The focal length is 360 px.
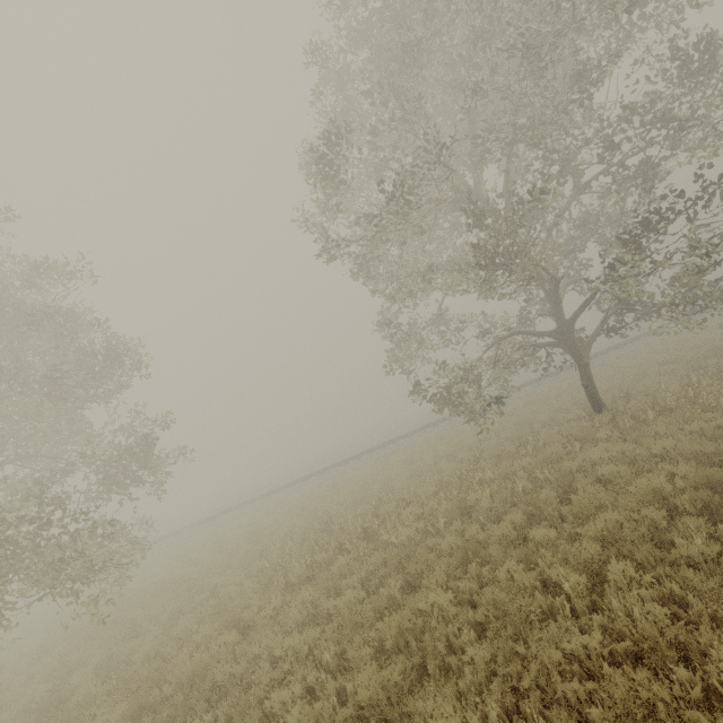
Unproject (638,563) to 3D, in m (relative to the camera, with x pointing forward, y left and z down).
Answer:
(5.29, -4.05, 2.95)

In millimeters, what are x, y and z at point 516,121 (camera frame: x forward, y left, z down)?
(9867, -4240, -6552)

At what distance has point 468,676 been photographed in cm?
453

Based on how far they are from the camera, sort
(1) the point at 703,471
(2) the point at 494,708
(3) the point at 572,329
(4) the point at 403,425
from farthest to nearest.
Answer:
(4) the point at 403,425
(3) the point at 572,329
(1) the point at 703,471
(2) the point at 494,708

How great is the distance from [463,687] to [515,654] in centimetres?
79

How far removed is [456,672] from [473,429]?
682 inches

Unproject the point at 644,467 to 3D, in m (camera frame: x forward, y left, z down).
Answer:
(8.01, -6.27, 2.34)

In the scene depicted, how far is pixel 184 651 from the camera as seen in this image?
27.6 ft

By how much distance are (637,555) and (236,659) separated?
7916mm

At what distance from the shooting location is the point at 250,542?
16.3m

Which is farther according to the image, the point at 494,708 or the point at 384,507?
the point at 384,507

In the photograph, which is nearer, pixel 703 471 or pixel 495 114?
pixel 703 471

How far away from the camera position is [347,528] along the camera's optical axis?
1185 centimetres

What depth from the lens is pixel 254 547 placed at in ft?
48.9

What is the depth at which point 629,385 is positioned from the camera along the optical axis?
15.9 m

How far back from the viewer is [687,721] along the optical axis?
3.00 m

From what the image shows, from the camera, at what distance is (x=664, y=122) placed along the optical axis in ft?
33.5

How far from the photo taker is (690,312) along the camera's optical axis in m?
13.1

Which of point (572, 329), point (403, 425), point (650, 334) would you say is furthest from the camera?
point (403, 425)

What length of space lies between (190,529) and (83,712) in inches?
868

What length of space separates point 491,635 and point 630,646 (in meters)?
1.81

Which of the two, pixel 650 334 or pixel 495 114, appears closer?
pixel 495 114
